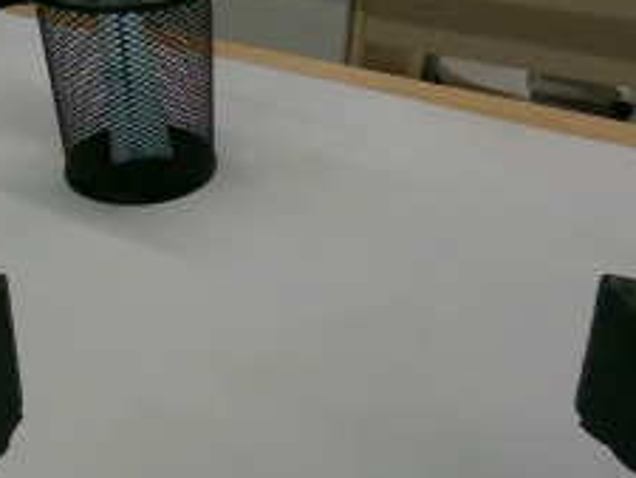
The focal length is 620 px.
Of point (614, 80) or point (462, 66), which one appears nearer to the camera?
point (614, 80)

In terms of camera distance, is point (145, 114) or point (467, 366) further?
point (145, 114)

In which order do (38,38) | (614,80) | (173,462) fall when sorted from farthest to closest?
(614,80) > (38,38) > (173,462)

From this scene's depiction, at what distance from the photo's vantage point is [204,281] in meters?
0.25

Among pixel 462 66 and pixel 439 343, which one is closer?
pixel 439 343

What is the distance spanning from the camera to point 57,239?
0.890 feet

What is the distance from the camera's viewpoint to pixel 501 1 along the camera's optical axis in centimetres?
137.8

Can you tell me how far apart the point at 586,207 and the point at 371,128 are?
0.432 feet

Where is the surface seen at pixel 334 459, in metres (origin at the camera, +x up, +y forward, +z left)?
(-0.067, 0.187, -0.005)

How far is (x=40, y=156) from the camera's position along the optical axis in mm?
336

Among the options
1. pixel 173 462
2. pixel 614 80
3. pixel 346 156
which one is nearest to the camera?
pixel 173 462

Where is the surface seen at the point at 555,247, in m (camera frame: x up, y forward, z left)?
(-0.004, 0.295, -0.107)

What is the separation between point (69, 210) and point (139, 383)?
0.12 metres

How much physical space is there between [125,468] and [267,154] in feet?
0.71

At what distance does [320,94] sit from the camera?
43.6 cm

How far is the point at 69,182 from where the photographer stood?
31.1 centimetres

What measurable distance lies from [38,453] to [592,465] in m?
0.17

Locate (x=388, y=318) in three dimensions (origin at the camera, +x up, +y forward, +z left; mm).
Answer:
(-31, 244, -27)

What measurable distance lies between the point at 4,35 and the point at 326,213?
1.272 feet

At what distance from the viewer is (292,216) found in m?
0.30

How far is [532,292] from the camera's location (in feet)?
0.87

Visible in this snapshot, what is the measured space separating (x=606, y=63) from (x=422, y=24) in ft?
1.30

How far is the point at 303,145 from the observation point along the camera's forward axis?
0.37 metres
